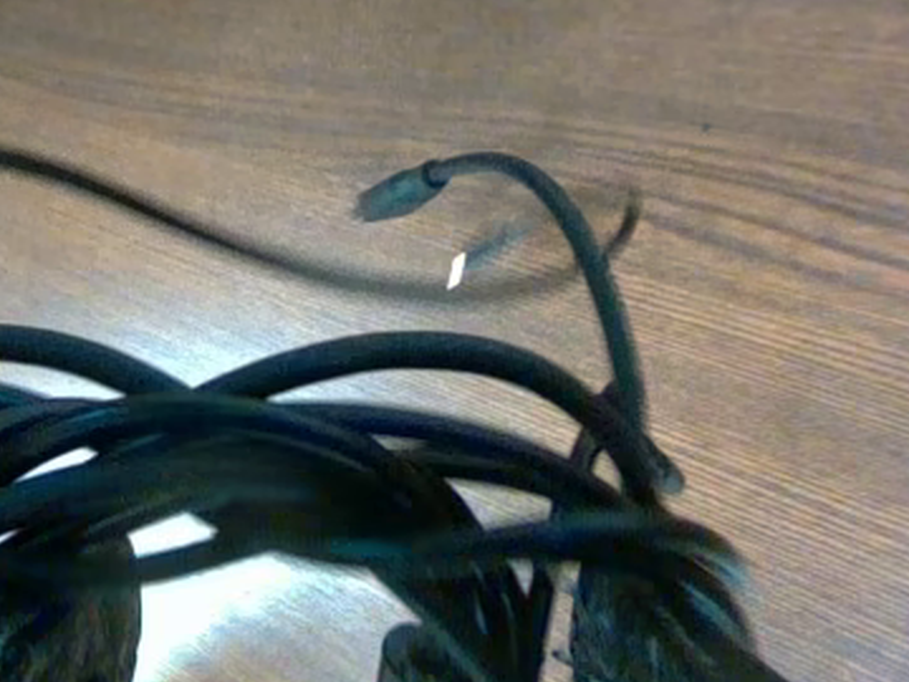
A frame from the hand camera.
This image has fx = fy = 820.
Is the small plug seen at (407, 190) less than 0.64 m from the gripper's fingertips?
Yes
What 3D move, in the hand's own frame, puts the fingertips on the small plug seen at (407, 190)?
Right 0.017 m / down 0.038 m / forward 0.257 m
